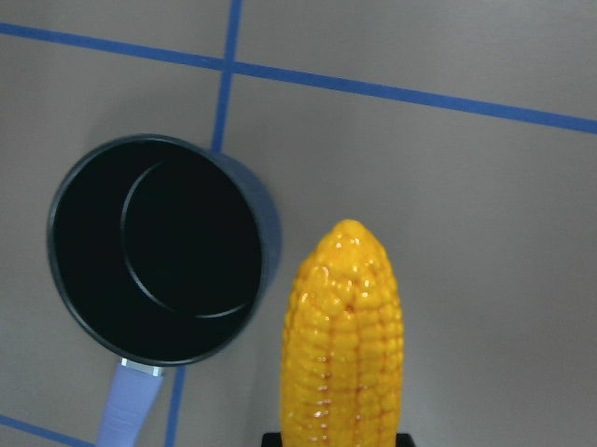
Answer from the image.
lens-to-point (522, 46) distance:
33.3 cm
depth at point (116, 358):
42.6 cm
depth of point (404, 216):
36.5 cm
measured depth of point (519, 114):
34.0 cm
